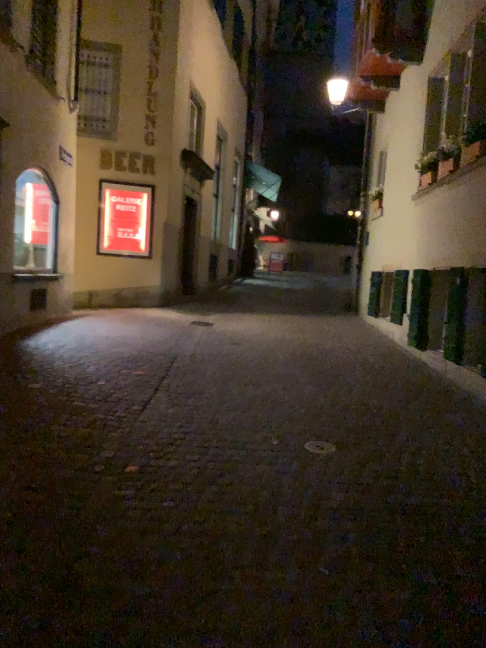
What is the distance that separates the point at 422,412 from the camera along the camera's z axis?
15.0 ft

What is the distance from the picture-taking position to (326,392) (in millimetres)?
4953

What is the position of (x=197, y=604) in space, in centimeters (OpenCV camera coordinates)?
(-17, 107, 202)

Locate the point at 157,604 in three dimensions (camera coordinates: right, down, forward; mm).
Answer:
(-314, 1064, 2002)

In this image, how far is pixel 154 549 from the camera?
2.35 meters

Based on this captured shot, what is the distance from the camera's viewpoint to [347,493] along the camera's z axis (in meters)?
2.99

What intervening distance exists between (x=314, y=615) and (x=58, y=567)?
1036 millimetres

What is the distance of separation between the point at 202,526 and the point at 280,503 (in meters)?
0.47

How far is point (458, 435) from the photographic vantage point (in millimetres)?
4059

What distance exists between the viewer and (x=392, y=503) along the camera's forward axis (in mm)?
2873

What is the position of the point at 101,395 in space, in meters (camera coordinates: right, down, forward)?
(-1.18, 0.65, 4.54)

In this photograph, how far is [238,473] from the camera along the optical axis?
10.4ft

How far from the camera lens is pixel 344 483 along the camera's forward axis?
3.12 metres

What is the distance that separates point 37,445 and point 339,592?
205cm

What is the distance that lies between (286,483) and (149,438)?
109 cm

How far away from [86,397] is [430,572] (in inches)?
121

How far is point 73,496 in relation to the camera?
110 inches
